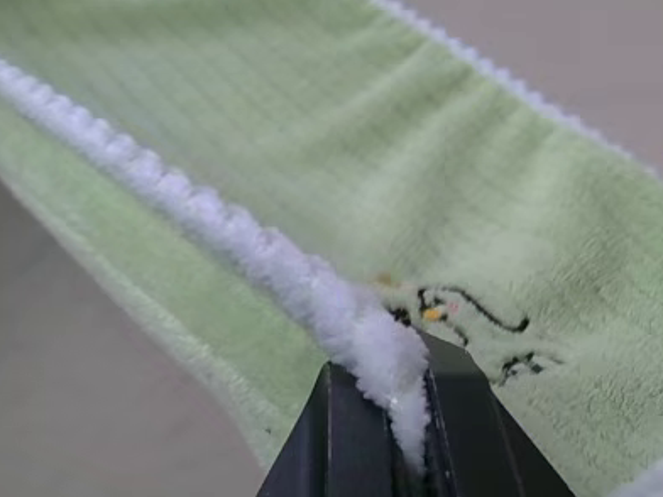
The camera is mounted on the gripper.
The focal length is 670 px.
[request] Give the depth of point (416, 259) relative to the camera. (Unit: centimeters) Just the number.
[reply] 18.4
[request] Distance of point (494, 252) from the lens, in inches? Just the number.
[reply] 7.2
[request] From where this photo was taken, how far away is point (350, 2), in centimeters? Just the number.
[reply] 27.7
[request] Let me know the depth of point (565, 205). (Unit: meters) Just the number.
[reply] 0.190
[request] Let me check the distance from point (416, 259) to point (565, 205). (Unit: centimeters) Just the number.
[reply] 4.6
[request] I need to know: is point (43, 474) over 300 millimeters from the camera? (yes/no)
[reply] No.
